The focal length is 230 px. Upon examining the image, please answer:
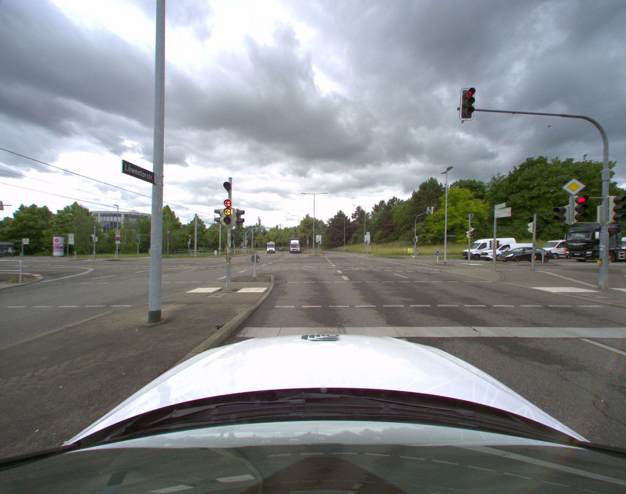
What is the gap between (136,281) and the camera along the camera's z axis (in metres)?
10.9

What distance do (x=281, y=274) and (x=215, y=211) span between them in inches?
233

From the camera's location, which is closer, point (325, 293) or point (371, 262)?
point (325, 293)

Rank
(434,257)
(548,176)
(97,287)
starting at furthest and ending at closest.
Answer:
(548,176) > (434,257) > (97,287)

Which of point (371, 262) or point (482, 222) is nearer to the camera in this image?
point (371, 262)

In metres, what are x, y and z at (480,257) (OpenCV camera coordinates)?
(19.83, 1.39, 28.53)

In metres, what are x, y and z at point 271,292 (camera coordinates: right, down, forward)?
(-1.54, 1.56, 7.92)

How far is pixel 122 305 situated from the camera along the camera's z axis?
623cm

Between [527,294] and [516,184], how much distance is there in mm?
51500

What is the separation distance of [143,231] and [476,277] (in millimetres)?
69139

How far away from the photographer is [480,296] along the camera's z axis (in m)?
6.98

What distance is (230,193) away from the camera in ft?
26.6

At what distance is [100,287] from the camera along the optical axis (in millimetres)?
9286

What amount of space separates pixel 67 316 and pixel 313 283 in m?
6.99

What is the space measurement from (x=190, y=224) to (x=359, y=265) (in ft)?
214

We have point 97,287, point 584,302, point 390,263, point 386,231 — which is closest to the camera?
point 584,302

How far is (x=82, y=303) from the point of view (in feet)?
21.2

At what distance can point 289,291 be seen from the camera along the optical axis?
804cm

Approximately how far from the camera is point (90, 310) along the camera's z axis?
18.8 ft

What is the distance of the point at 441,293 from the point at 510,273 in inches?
305

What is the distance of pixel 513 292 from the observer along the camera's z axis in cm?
749

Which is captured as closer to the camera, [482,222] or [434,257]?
[434,257]

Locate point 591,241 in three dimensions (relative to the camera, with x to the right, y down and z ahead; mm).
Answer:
(24697, -366, 21129)
